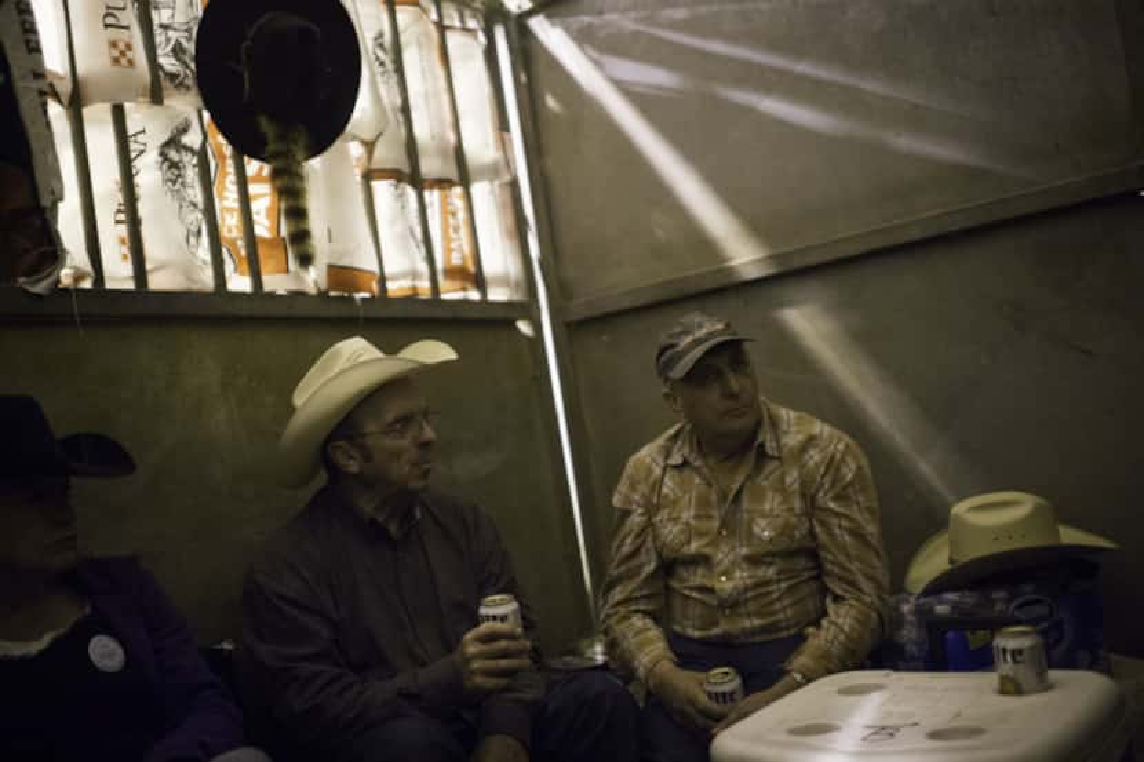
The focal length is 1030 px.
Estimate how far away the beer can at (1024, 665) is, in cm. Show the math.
Edge pixels: (1021, 625), (1021, 695)
True size ≈ 14.1 cm
Size in pixels = 695 - 625 = 70 px
Depth = focal length · true size / size in pixels = 1030 · 14.1 / 70 = 207.5 cm
